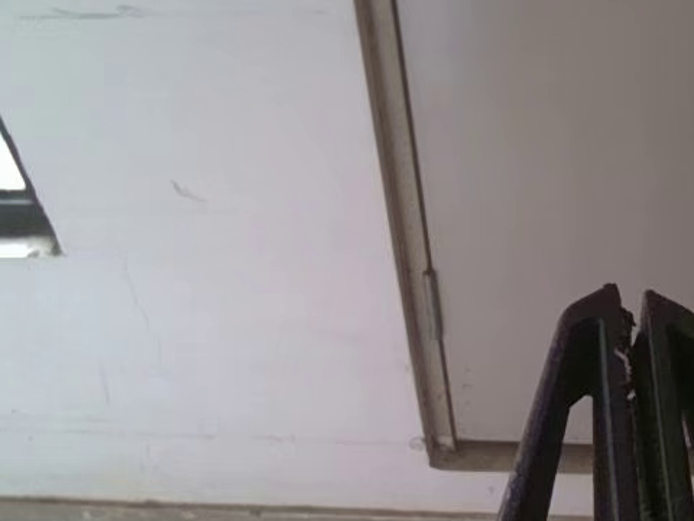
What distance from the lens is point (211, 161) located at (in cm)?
110.1

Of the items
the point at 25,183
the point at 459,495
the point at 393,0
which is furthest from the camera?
the point at 459,495

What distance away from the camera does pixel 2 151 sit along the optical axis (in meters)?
1.27

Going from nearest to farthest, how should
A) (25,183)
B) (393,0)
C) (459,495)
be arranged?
(393,0) < (25,183) < (459,495)

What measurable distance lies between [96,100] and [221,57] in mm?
158

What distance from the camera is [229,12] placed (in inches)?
38.99

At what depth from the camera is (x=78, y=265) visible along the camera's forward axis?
1.24m

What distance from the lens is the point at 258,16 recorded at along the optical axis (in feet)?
3.24

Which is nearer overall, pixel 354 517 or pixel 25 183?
pixel 25 183

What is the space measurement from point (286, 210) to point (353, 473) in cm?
44.3

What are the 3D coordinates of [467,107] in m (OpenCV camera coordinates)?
(0.131, -0.160, 1.014)

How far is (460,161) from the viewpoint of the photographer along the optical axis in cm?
105.4

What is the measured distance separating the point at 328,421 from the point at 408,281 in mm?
267

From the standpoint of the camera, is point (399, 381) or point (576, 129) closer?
point (576, 129)

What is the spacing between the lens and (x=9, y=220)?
1.28 meters

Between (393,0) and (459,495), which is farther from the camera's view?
(459,495)

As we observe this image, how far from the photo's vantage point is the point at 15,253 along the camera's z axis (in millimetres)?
1261

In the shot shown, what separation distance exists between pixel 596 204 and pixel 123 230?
0.55 m

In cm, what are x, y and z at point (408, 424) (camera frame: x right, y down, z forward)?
(8.6, 22.1, 127.6)

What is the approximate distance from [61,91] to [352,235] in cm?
33.1

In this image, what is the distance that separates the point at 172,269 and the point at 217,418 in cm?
25.6

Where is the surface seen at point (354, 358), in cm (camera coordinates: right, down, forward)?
(1.5, 12.5, 122.8)

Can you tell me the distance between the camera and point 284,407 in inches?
51.60
